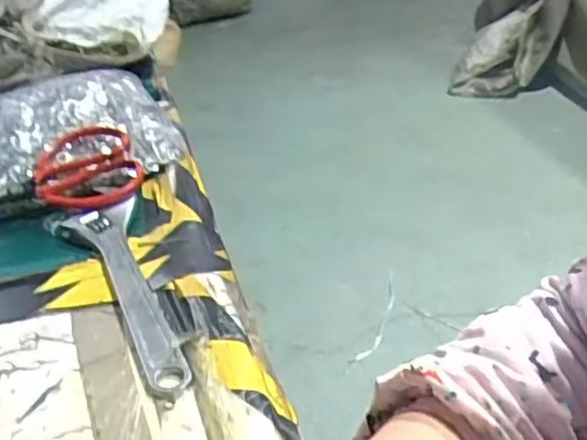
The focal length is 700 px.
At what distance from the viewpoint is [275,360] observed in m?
1.525

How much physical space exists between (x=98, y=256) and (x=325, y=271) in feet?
3.772

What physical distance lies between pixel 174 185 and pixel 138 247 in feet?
0.302

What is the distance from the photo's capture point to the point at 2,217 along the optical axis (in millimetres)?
696

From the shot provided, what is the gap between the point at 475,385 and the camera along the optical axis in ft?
0.979

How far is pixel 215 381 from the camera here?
47.7 centimetres

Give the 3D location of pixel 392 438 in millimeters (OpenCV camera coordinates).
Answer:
(41, 92, 292)

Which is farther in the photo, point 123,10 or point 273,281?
point 273,281

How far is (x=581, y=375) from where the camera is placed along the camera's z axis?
0.316m

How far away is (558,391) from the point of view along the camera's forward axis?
315mm

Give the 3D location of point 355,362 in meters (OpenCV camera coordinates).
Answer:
(0.136, 0.313, 1.535)

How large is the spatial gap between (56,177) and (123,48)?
29.7 cm

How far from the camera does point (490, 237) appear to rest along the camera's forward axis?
1.888 metres

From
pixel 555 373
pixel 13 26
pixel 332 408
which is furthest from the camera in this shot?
pixel 332 408

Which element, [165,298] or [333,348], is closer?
[165,298]

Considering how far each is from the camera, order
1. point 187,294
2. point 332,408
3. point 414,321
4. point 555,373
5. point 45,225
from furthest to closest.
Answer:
point 414,321 → point 332,408 → point 45,225 → point 187,294 → point 555,373

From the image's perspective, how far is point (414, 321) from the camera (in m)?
1.624

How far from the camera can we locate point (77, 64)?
0.914 meters

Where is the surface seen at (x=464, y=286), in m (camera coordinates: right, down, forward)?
(0.430, 0.168, 1.747)

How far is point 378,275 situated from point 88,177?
1.139m

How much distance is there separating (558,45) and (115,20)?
2.019m

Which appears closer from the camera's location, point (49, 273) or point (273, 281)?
point (49, 273)

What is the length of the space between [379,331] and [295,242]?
350 mm
